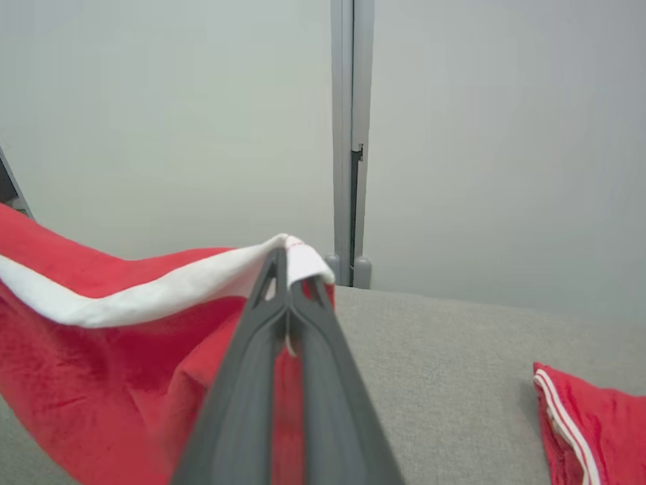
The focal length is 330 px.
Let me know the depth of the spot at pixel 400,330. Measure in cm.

41.3cm

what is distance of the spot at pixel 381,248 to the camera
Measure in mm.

752mm

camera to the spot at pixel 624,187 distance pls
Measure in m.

0.592m

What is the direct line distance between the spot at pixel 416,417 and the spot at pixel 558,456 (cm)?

11.1cm

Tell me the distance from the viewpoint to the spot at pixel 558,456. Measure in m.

0.275m

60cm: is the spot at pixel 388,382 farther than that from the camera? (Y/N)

N

